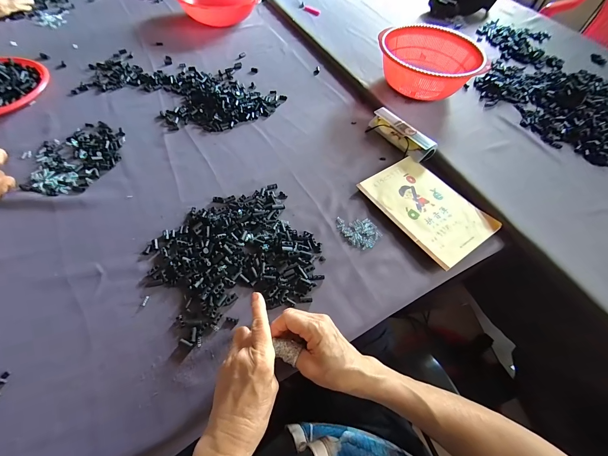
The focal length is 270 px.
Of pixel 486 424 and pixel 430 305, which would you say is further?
pixel 430 305

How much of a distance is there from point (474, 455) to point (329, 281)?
0.807 feet

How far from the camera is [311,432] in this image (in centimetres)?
33.2

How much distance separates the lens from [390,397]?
29.3 cm

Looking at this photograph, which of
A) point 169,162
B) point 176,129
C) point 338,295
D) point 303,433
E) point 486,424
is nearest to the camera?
point 486,424

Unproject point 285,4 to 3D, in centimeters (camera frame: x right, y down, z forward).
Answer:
(-6.6, -78.3, 95.4)

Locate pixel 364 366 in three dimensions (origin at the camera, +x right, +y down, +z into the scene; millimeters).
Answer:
(68, 154, 303)

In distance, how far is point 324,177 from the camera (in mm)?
527

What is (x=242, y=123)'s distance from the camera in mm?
603

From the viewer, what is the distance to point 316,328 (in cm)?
29.8

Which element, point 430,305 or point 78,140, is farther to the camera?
point 430,305

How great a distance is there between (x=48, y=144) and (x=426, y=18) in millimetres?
1198

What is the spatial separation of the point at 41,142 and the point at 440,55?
94.9 cm

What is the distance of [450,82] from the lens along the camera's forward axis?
24.63 inches

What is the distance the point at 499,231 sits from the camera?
0.466 m

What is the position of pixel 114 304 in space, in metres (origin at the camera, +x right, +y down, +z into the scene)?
(-0.263, 0.106, 0.378)

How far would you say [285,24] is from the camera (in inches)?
35.44

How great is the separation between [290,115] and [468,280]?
0.560 m

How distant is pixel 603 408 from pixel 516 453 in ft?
1.126

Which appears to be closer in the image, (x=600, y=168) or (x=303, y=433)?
(x=303, y=433)

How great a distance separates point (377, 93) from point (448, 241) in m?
0.430

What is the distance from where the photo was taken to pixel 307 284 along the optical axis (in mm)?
398

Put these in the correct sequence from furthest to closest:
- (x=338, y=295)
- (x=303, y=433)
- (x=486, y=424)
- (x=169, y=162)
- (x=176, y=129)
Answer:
(x=176, y=129), (x=169, y=162), (x=338, y=295), (x=303, y=433), (x=486, y=424)
